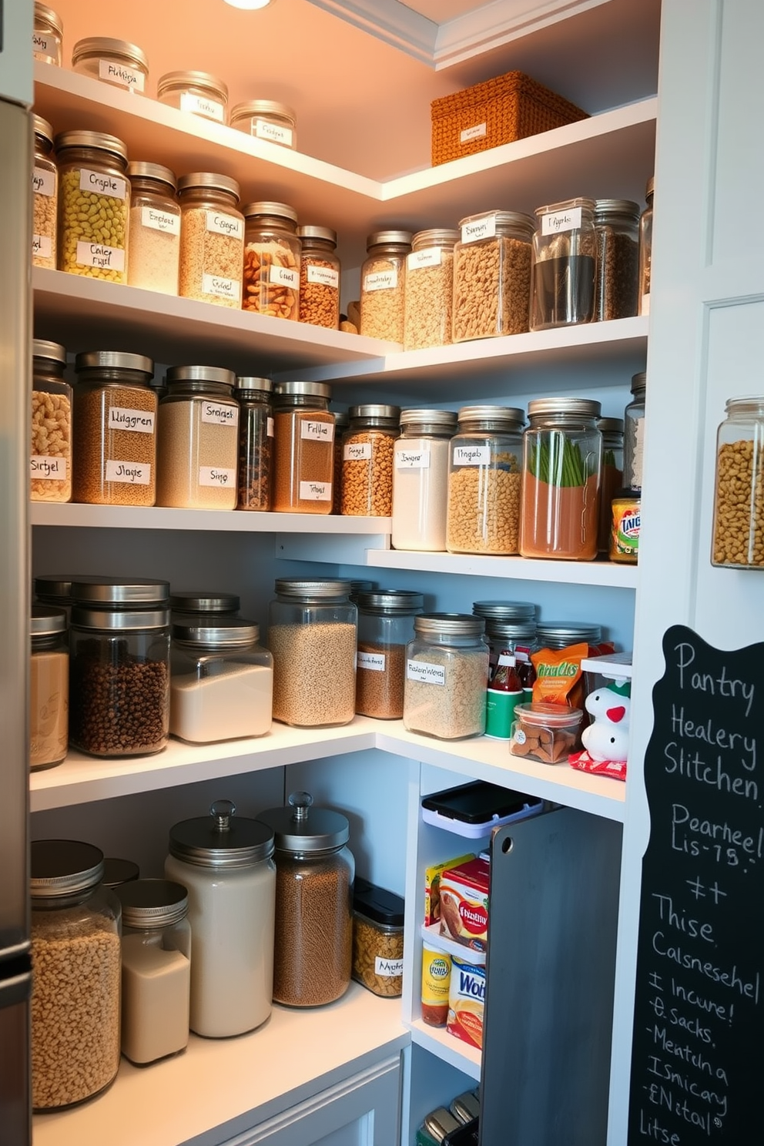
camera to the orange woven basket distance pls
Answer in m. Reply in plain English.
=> Along the camera's viewing axis, the orange woven basket is 1.60 meters out.
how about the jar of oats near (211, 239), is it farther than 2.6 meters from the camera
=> No.
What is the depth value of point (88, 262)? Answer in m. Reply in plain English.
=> Point (88, 262) appears at a camera distance of 1.44 meters.
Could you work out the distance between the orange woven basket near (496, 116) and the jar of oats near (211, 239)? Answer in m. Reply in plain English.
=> The orange woven basket near (496, 116) and the jar of oats near (211, 239) sit about 0.40 meters from each other.
